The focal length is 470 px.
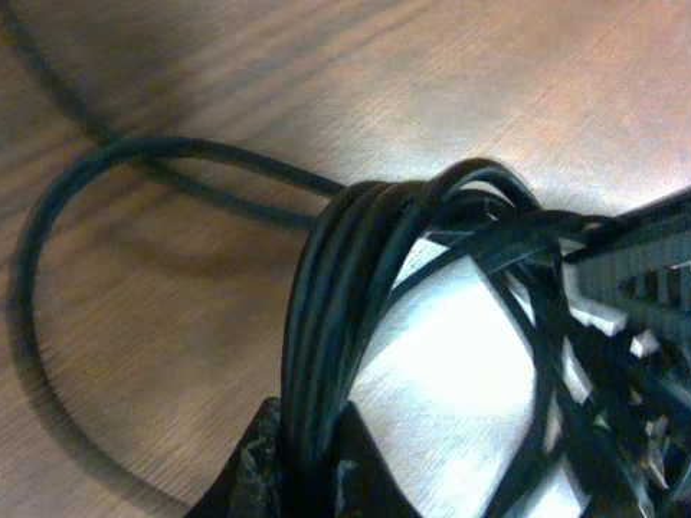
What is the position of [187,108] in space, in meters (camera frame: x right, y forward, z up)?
(-0.055, 0.160, 0.053)

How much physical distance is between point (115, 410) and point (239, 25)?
5.59 inches

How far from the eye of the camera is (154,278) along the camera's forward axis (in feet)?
0.499

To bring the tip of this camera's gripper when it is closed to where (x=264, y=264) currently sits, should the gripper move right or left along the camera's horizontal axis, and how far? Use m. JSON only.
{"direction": "left", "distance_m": 0.024}

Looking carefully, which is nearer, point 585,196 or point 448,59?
point 448,59

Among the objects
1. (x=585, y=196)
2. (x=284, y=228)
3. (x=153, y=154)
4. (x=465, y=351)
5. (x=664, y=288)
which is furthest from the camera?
(x=585, y=196)

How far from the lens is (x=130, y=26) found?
5.97 inches

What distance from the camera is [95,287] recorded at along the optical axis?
143 millimetres

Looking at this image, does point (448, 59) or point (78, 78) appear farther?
point (448, 59)

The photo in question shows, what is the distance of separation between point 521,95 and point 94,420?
24.1 cm

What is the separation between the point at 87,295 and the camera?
0.464 ft

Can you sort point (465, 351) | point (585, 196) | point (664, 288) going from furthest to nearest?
point (585, 196), point (465, 351), point (664, 288)

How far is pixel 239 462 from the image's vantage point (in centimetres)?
6.7

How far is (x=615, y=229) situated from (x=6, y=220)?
17.6cm

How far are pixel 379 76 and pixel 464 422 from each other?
0.519 ft

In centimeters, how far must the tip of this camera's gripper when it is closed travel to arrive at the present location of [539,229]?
8.6

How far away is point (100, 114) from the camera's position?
0.146 metres

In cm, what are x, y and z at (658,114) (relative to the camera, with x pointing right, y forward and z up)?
(20.1, 31.1, 9.3)

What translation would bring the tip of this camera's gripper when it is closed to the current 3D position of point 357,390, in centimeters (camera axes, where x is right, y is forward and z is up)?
(1.1, 9.3, -1.9)

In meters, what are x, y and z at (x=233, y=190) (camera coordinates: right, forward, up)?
(-0.040, 0.167, 0.025)

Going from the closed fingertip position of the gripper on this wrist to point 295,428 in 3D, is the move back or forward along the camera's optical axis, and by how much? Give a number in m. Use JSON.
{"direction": "back", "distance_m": 0.017}

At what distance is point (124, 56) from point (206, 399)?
11.9 cm

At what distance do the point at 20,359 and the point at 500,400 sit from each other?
0.199 meters

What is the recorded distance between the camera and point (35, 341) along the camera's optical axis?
0.440ft

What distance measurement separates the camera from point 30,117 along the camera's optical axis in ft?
0.446

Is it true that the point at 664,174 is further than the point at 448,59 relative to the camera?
Yes

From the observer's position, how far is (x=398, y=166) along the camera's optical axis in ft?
0.669
